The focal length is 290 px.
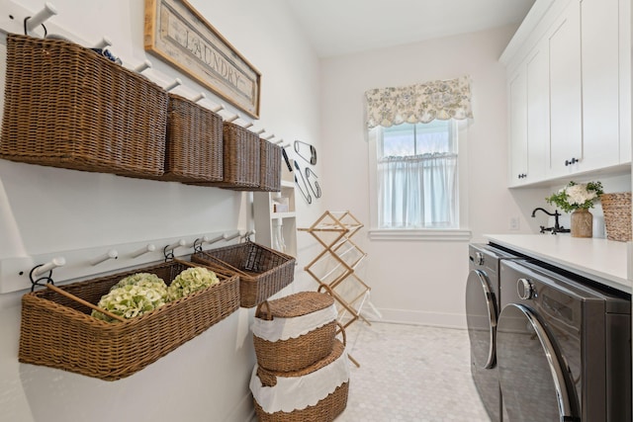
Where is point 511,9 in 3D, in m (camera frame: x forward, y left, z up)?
(2.39, -1.62, 1.67)

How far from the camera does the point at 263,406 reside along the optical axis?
1426 millimetres

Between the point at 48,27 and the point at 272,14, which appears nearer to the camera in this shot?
the point at 48,27

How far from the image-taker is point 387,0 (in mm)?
2293

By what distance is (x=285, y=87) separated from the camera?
2262mm

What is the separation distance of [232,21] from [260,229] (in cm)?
114

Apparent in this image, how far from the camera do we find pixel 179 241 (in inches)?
43.9

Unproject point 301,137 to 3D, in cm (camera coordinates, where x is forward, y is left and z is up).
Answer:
(257, 14, 65)

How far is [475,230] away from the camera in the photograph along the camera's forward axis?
8.89 ft

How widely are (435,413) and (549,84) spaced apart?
2.12 m

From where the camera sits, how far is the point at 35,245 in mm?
702

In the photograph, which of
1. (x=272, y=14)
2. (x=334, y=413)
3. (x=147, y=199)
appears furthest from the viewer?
(x=272, y=14)

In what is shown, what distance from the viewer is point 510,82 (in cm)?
250

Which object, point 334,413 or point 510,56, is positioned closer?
point 334,413

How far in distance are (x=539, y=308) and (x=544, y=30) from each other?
1949 millimetres

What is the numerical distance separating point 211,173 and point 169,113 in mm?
224

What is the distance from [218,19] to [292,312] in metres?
1.50

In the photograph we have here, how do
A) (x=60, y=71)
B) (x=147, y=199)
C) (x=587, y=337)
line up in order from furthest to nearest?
(x=147, y=199) → (x=587, y=337) → (x=60, y=71)

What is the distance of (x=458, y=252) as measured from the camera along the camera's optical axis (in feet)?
9.03

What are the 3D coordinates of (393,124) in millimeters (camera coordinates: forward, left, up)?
(2850, -758, 860)

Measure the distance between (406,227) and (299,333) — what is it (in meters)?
1.82

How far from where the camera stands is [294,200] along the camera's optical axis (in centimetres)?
208

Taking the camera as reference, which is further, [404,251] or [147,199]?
[404,251]
